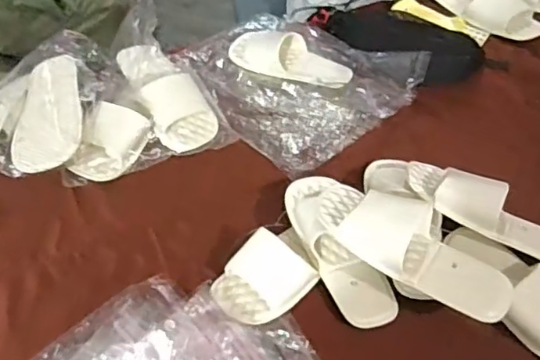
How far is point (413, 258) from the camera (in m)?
0.693
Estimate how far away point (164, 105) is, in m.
0.927
